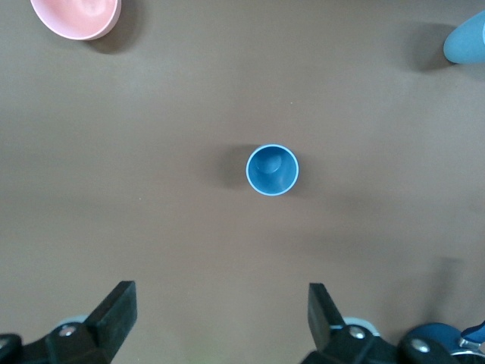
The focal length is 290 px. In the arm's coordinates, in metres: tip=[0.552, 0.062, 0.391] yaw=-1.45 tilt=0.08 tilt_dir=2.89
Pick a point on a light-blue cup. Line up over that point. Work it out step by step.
Light-blue cup: pixel (271, 167)
Spot straight below the gripper: (242, 174)
Error right in the picture ≈ 0.054 m
Error up in the picture ≈ 0.015 m
Picture right, in the arm's axes = (cos(yaw), sin(yaw)) = (cos(-1.45), sin(-1.45)) = (0.121, -0.993)
Picture up, in the arm's axes = (-sin(yaw), cos(yaw)) = (0.993, 0.121)
Move = error right × picture right + error up × picture up = 0.054 × (0.121, -0.993) + 0.015 × (0.993, 0.121) = (0.021, -0.052) m
Goal = tip + move = (0.552, 0.062) + (0.021, -0.052) = (0.573, 0.010) m
Distance to move = √(0.021² + (-0.052)²) = 0.056 m
Lined up to begin with (within 0.02 m)? 0.056 ≥ 0.02, so no
